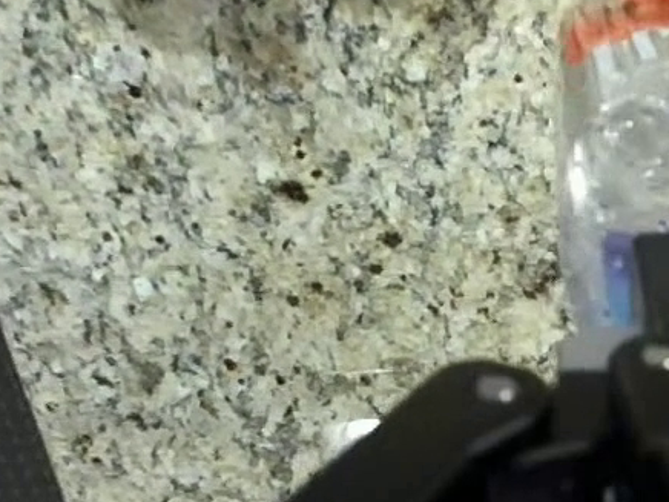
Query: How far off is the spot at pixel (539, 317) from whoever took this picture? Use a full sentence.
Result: From the lens, the spot at pixel (539, 317) is about 0.456 metres away.
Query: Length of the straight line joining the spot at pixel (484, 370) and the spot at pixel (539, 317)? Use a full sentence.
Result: The segment joining the spot at pixel (484, 370) and the spot at pixel (539, 317) has a length of 0.334 metres.
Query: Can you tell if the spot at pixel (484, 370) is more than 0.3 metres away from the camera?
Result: Nope
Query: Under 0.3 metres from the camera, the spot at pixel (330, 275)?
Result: Nope
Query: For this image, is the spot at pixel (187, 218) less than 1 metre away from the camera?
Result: Yep
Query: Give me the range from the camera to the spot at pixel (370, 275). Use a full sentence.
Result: The camera sees the spot at pixel (370, 275) at a depth of 0.461 metres.
